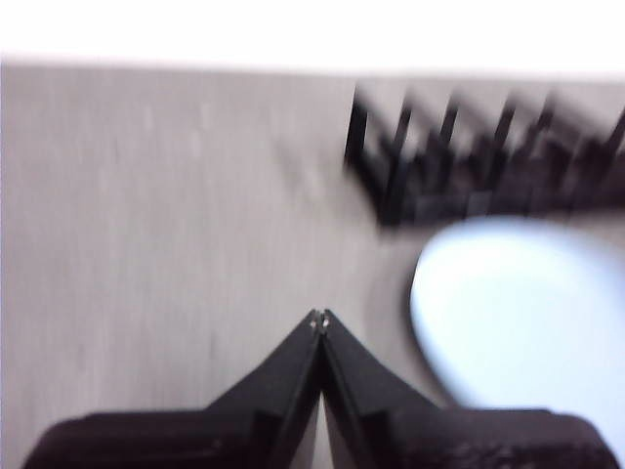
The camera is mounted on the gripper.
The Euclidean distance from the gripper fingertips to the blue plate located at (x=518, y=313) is 22 cm.
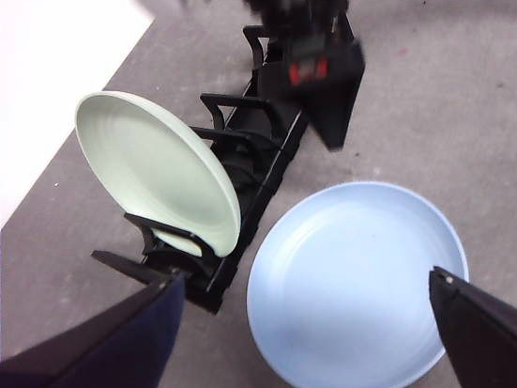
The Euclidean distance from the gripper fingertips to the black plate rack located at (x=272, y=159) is 36 cm.
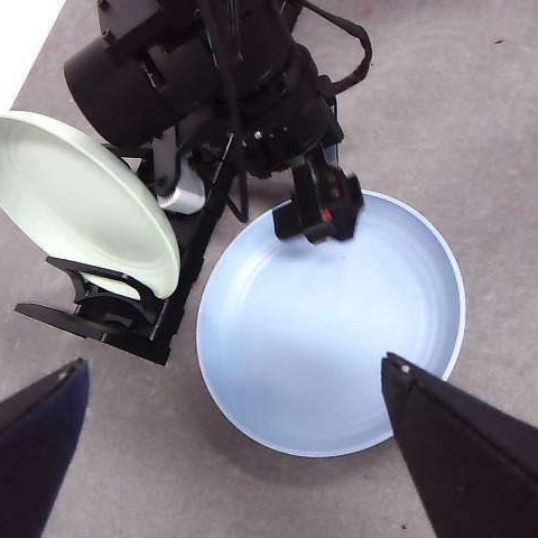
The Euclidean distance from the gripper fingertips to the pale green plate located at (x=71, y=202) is 35 cm.
